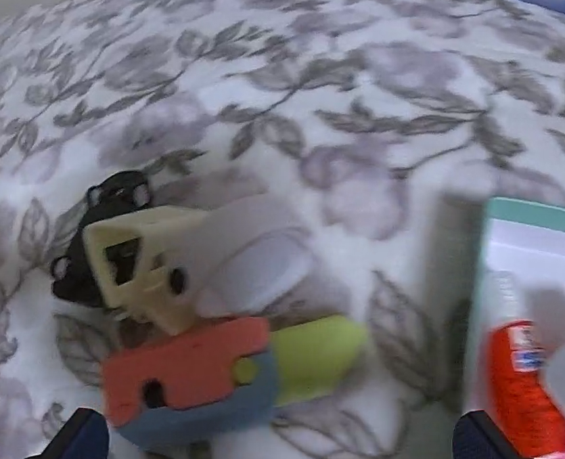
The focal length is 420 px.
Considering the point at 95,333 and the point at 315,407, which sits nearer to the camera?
the point at 315,407

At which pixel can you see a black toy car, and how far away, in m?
(91, 253), 0.149 m

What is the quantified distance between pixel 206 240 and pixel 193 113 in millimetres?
132

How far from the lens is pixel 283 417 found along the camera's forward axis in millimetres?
148

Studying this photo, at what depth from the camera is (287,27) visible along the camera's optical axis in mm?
294

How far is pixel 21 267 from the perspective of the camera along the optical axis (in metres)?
0.208

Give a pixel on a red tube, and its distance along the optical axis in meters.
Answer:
[516, 389], 0.120 meters

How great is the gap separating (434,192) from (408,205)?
16 mm

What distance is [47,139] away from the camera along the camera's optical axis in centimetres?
27.1

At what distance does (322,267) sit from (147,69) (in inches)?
8.56

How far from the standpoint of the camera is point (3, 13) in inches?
20.57

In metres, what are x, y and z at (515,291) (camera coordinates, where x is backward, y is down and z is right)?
(-0.142, 0.021, 0.090)

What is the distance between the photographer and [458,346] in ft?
0.502

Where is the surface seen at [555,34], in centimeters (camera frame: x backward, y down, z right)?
(-26.4, -17.1, 22.2)

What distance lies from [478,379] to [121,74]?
0.313 meters

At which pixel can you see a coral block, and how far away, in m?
(188, 371), 0.142 m

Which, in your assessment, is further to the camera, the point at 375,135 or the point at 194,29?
the point at 194,29

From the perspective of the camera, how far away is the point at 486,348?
13.6 cm

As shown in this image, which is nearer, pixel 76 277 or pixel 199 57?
pixel 76 277

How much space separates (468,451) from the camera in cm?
8.8
